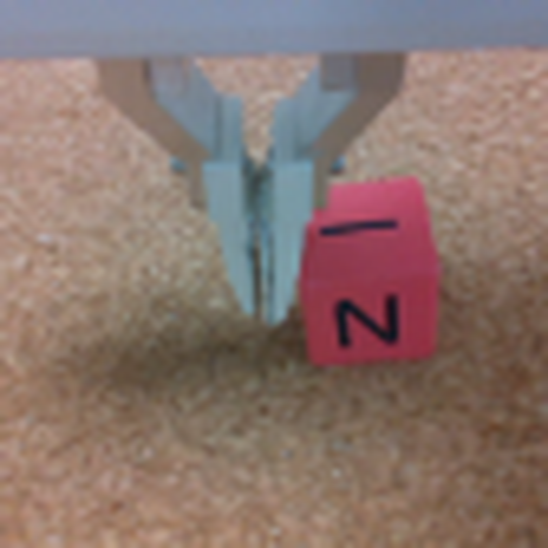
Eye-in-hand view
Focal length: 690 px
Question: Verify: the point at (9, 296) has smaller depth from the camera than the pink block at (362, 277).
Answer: no

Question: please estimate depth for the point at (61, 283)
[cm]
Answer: 22.3cm

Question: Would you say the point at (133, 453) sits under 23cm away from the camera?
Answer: yes

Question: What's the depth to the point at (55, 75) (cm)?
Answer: 30.2cm

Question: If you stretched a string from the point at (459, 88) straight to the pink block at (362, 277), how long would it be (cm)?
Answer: 12.9cm

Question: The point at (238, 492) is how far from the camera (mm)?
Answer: 171mm

